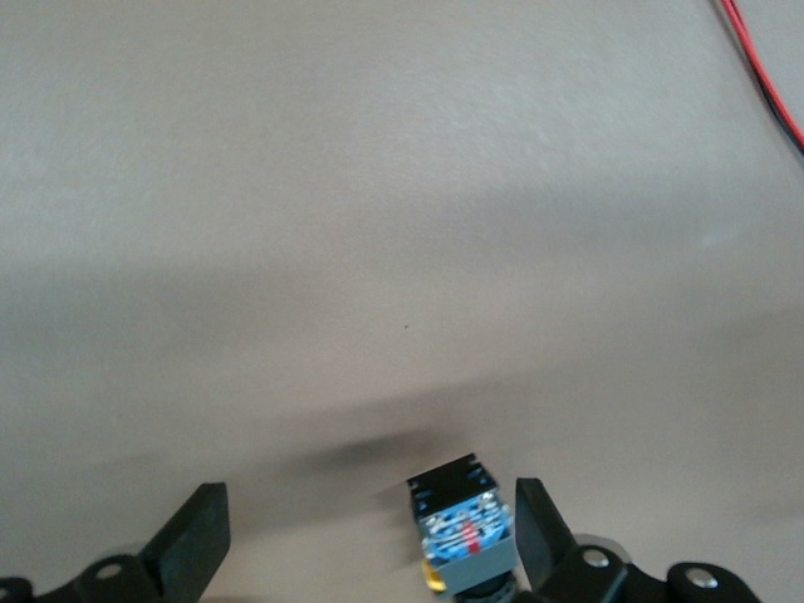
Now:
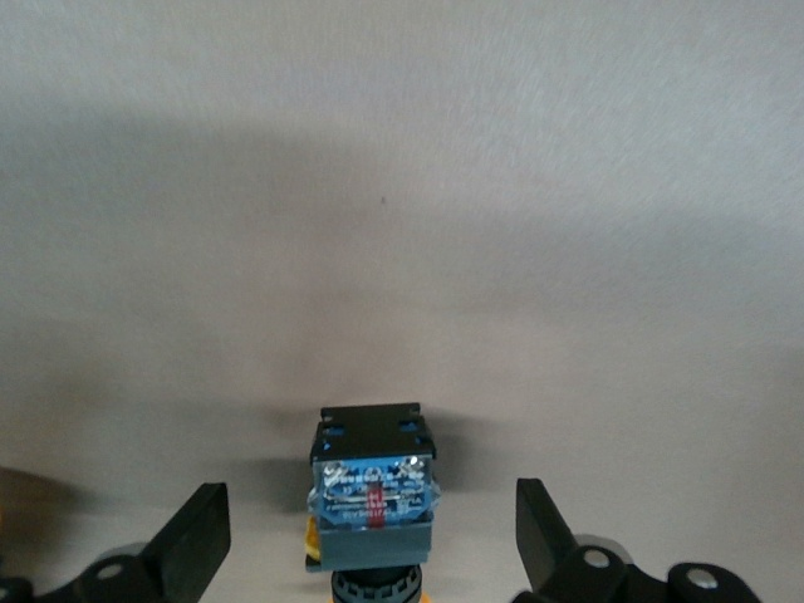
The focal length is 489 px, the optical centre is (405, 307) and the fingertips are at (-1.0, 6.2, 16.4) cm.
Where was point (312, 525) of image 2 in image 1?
[430, 566]
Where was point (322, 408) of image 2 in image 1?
[407, 480]
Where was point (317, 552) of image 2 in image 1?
[439, 584]
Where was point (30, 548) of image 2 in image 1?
out of view
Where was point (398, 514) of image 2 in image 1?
[487, 537]
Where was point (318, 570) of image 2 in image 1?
[444, 597]
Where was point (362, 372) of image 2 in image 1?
[426, 445]
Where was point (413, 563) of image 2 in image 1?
[509, 569]
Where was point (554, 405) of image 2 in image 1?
[568, 420]
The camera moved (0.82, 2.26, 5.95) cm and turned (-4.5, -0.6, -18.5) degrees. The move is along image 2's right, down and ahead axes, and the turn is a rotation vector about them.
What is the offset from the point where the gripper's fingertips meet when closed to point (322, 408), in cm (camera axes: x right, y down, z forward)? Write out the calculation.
In image 1: (407, 480)
Lens distortion: small
Without the rotation = (407, 480) rotated by (4.5, 0.6, 18.5) degrees = (364, 431)
Shift in x = 364 − 322 = 42 px
Pixels from centre = 364 − 405 = -41 px
Depth = (focal length × move right − pixels from centre × move ahead) / shift = (489 × 0.82 − (-41) × 5.95) / 42 = (400.98 − (-243.95)) / 42 = 644.93 / 42 = 15.4 cm
Right of the camera = (x − centre x) × depth / focal length = (322 − 405) × 15.4 / 489 = -2.6 cm
Down from the camera = (y − centre y) × depth / focal length = (408 − 307) × 15.4 / 489 = 3.2 cm
Offset = (right, down, depth) − fingertips = (-2.6, 3.2, 15.4) − (-1.0, 6.2, 16.4) = (-1.6, -3.0, -1.0) cm
Between the fingers? no
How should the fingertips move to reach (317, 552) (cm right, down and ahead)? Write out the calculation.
In image 1: (439, 584)
Lens distortion: small
Without the rotation = (439, 584) rotated by (4.5, 0.6, 18.5) degrees = (362, 533)
Shift in x = 362 − 317 = 45 px
Pixels from centre = 362 − 405 = -43 px
Depth = (focal length × move right − pixels from centre × move ahead) / shift = (489 × 0.82 − (-43) × 5.95) / 45 = (400.98 − (-255.85)) / 45 = 656.83 / 45 = 14.6 cm
Right of the camera = (x − centre x) × depth / focal length = (317 − 405) × 14.6 / 489 = -2.6 cm
Down from the camera = (y − centre y) × depth / focal length = (552 − 307) × 14.6 / 489 = 7.3 cm
Offset = (right, down, depth) − fingertips = (-2.6, 7.3, 14.6) − (-1.0, 6.2, 16.4) = (-1.6, 1.1, -1.8) cm
Between the fingers? yes
